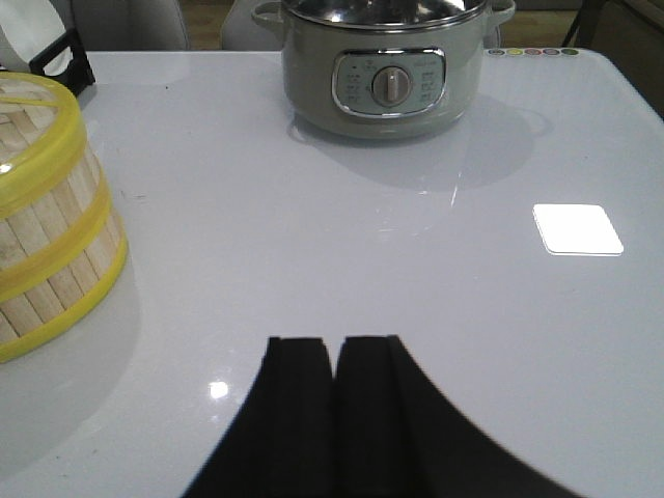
Question: Need the farther of the spot at pixel x=194, y=147 and the spot at pixel x=648, y=59 from the camera. Reply in plain English.
Answer: Of the pair the spot at pixel x=194, y=147 and the spot at pixel x=648, y=59, the one farther out is the spot at pixel x=648, y=59.

Question: Is the spot at pixel x=313, y=174 in excess of 100 centimeters from the lens?
Answer: no

Question: Could you estimate how far the spot at pixel x=441, y=366 is from the camera? Round it. Reply in plain English.
Answer: Measured from the camera, the spot at pixel x=441, y=366 is 37 centimeters away.

Question: Measure the straight-line distance from the spot at pixel x=281, y=105 to the spot at pixel x=313, y=174. Round it. Reply in plain English.
Answer: From the spot at pixel x=281, y=105 to the spot at pixel x=313, y=174 it is 18 centimeters.

Question: How far from the spot at pixel x=441, y=366 is the spot at pixel x=547, y=182? Round it. Reply in plain English.
Answer: As the crow flies, the spot at pixel x=547, y=182 to the spot at pixel x=441, y=366 is 28 centimeters.

